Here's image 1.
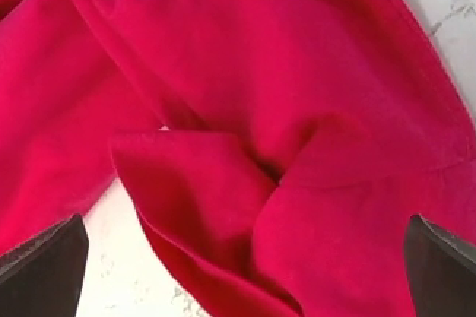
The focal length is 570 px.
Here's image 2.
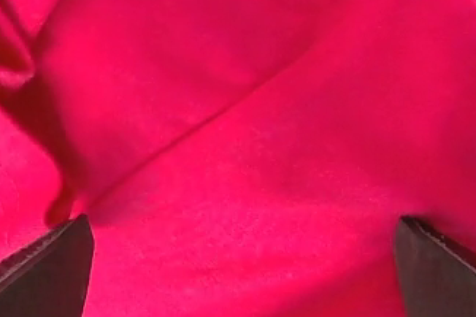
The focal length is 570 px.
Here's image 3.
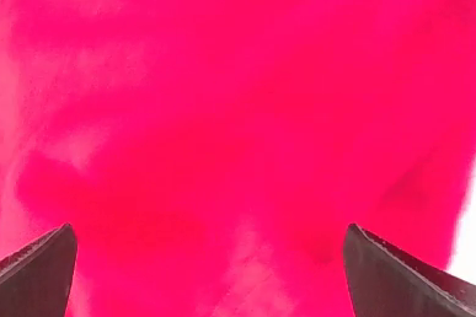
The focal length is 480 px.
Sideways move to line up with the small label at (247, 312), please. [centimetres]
right: 1.5cm
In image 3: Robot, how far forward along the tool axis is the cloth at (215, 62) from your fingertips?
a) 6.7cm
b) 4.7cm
b
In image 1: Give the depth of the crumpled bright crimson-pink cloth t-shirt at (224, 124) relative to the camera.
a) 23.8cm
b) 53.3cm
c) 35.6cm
a
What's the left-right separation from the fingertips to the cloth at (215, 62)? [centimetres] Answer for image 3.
right: 0.3cm
